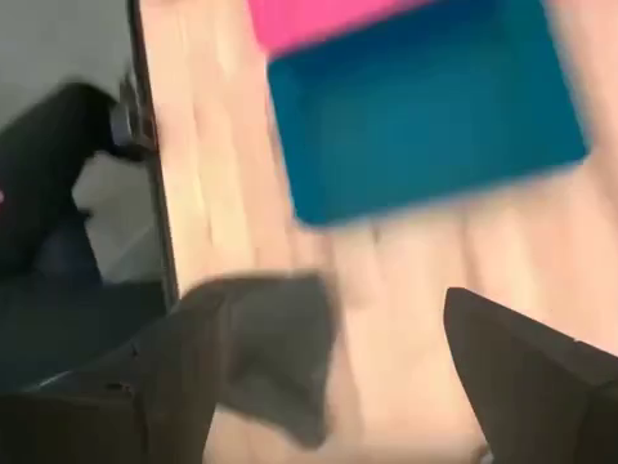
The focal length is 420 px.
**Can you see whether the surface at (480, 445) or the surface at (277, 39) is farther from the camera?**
surface at (277, 39)

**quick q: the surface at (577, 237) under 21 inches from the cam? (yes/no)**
Yes.

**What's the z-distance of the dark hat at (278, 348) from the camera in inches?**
17.7

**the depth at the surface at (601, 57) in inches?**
15.6

